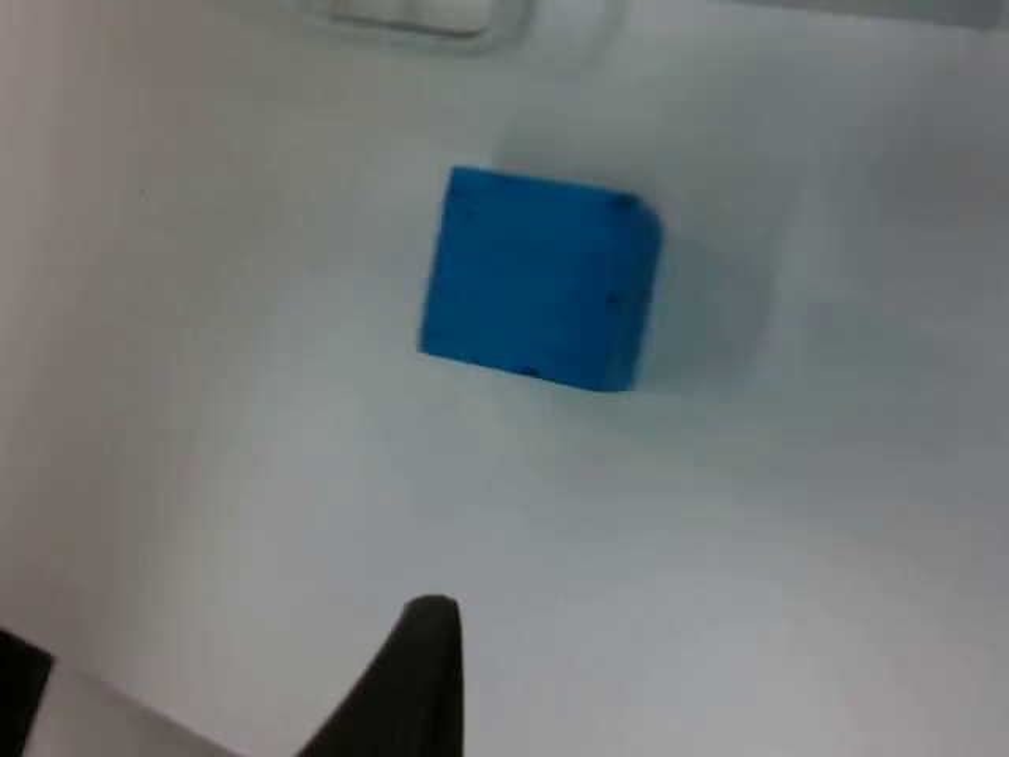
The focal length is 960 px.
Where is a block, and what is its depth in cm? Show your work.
Pixel: (538, 279)
Endpoints: (524, 375), (560, 182)
Apparent span = √((560 - 524)² + (375 - 182)²) = 196 px
True span ≈ 4.9 cm
Depth = focal length × true span / apparent span = 960 × 4.9 / 196 = 24.0 cm
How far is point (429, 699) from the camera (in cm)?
9.1
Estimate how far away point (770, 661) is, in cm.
27.2
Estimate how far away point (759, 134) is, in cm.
27.3
